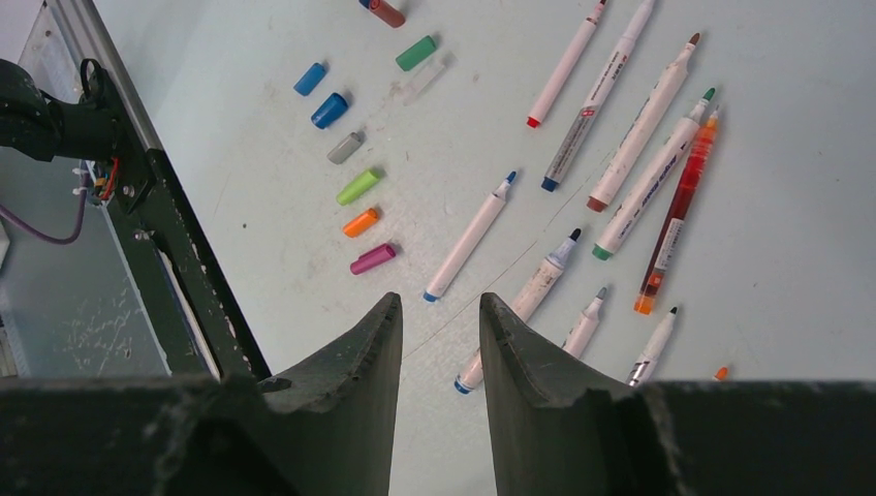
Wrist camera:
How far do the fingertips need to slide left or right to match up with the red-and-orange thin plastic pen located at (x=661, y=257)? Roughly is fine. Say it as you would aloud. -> right by thirteen centimetres
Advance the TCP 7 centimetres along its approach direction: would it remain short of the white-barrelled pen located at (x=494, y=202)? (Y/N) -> Y
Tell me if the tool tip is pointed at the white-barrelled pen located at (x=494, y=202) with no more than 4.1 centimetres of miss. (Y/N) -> N
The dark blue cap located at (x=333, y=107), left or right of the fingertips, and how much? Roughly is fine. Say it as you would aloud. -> left by nine centimetres
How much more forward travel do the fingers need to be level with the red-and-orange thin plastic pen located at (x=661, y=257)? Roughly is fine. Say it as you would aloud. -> eight centimetres
